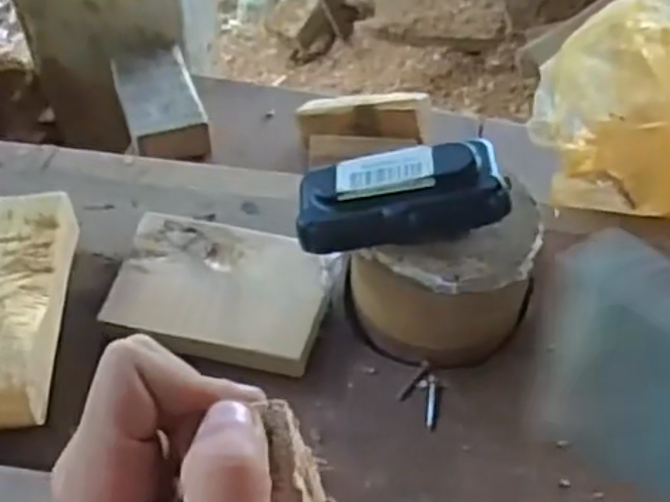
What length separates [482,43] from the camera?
2.022m

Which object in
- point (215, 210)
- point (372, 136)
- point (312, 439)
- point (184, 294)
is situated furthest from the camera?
point (372, 136)

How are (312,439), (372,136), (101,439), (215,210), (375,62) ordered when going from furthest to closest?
(375,62), (372,136), (215,210), (312,439), (101,439)

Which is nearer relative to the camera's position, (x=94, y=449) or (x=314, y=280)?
(x=94, y=449)

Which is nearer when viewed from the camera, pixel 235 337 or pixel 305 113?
pixel 235 337

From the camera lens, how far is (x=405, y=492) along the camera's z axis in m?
0.402

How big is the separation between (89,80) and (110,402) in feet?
2.105

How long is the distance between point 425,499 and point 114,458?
0.229 metres

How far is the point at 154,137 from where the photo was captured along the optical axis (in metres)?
0.678

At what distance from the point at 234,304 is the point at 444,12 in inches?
71.25

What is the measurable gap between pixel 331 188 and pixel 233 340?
9.7 centimetres

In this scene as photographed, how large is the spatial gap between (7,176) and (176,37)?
0.816ft

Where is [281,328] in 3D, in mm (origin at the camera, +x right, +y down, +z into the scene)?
(-29, 42, 444)

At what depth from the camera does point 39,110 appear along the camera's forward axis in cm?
85.9

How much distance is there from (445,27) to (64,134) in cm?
134.2

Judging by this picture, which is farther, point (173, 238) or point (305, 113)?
point (305, 113)

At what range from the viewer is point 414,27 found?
194.3cm

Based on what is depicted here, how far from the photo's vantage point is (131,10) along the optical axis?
737 millimetres

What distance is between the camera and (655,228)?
0.548 meters

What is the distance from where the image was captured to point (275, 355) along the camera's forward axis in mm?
434

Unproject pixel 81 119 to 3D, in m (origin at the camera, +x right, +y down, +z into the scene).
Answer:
(-0.248, -0.129, 0.816)

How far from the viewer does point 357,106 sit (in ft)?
2.168

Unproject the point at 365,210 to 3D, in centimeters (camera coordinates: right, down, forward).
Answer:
(1.5, -2.0, 40.7)
